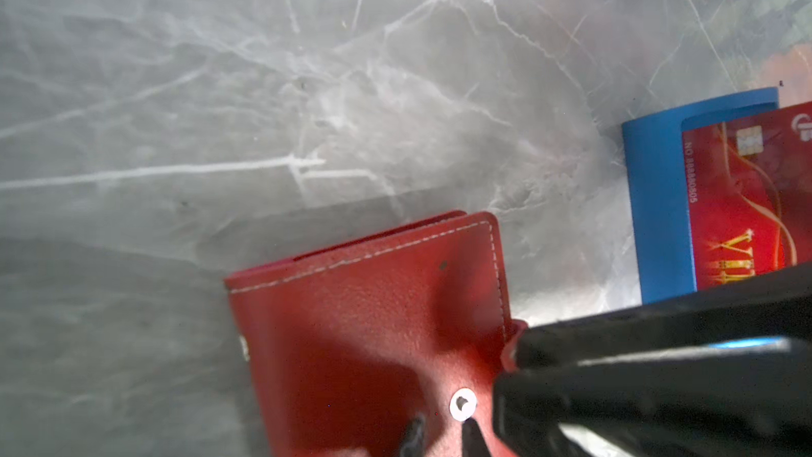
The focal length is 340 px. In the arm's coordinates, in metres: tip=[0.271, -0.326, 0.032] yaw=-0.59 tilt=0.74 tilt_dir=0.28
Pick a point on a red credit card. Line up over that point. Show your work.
Red credit card: pixel (765, 161)
Going straight down, the gripper lands at: (441, 424)
Gap right in the image: about 0.142 m
Gap up in the image: about 0.086 m
Image right, in the arm's axes = (cos(yaw), sin(yaw)) = (cos(-0.59), sin(-0.59)) = (0.831, -0.556)
Image up, in the arm's axes = (-sin(yaw), cos(yaw)) = (0.556, 0.831)
Move = gap right * image right + gap up * image up = 0.142 * (0.831, -0.556) + 0.086 * (0.556, 0.831) = (0.166, -0.007) m
Target = tip + move = (0.271, -0.326) + (0.166, -0.007) = (0.437, -0.333) m
Length of the move = sqrt(0.166^2 + (-0.007)^2) = 0.166 m
Already lined up (within 0.02 m)? 0.166 >= 0.02, so no
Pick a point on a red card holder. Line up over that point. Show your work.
Red card holder: pixel (376, 323)
Going straight down, the gripper lands at: (441, 424)
Gap right in the image: about -0.020 m
Gap up in the image: about 0.029 m
Image right, in the arm's axes = (cos(yaw), sin(yaw)) = (cos(-0.59), sin(-0.59)) = (0.831, -0.556)
Image up, in the arm's axes = (-sin(yaw), cos(yaw)) = (0.556, 0.831)
Move = gap right * image right + gap up * image up = -0.020 * (0.831, -0.556) + 0.029 * (0.556, 0.831) = (0.000, 0.035) m
Target = tip + move = (0.271, -0.326) + (0.000, 0.035) = (0.271, -0.291) m
Length of the move = sqrt(0.000^2 + 0.035^2) = 0.035 m
Already lined up (within 0.02 m)? 0.035 >= 0.02, so no
